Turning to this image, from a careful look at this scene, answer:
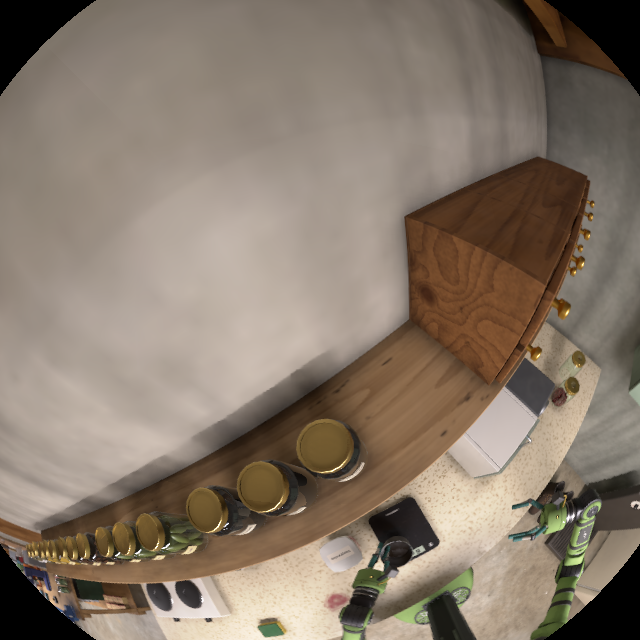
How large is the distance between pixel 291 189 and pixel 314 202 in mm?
26

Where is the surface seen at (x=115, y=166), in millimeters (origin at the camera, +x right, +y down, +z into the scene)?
(-140, -105, 93)

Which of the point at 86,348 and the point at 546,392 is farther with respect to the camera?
the point at 546,392

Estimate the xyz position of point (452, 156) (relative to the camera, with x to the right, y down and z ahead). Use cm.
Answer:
(18.4, -22.7, 23.4)

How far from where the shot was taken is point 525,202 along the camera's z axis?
0.708ft

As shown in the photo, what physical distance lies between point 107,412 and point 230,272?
0.230 meters

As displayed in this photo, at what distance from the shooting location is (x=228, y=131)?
0.402 ft

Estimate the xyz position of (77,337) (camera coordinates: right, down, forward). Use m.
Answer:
(-0.219, 0.016, 0.131)

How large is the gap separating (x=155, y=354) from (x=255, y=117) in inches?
8.86

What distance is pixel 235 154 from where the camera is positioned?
0.136 m

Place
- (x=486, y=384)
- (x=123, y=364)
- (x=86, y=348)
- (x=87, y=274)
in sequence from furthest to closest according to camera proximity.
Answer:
(x=486, y=384) > (x=123, y=364) > (x=86, y=348) > (x=87, y=274)

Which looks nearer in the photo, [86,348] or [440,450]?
[86,348]

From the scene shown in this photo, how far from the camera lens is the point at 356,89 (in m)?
0.138

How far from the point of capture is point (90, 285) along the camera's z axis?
0.403ft

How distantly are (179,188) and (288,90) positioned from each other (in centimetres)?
11.4

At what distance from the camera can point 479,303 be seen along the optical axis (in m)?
0.221

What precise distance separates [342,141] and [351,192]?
0.171 ft

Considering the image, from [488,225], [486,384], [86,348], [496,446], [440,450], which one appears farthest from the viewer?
[496,446]

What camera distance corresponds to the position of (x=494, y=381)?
0.271 meters

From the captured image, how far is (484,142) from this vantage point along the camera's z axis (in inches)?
9.66

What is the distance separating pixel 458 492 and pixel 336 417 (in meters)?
0.656

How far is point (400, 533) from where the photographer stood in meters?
0.500

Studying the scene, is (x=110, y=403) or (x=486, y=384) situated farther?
(x=486, y=384)
